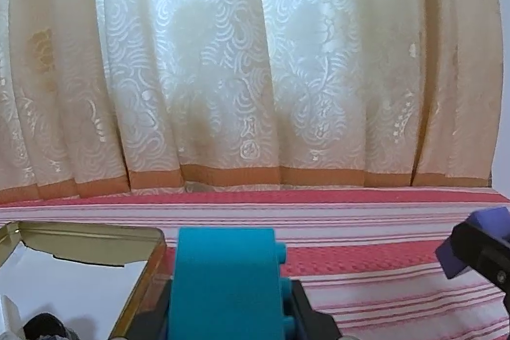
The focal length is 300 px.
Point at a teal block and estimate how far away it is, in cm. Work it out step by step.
Position in the image: (226, 314)
Edge pixels: (169, 310), (283, 311)
Apparent size = √((283 - 169)² + (311 - 310)²) = 114 px
Physical size ≈ 3.8 cm
Depth = focal length · physical size / apparent size = 300 · 3.8 / 114 = 10.0 cm
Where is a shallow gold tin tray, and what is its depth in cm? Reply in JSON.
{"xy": [71, 244], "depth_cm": 27.6}
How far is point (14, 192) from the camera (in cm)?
45.7
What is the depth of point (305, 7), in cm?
35.6
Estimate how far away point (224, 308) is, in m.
0.10
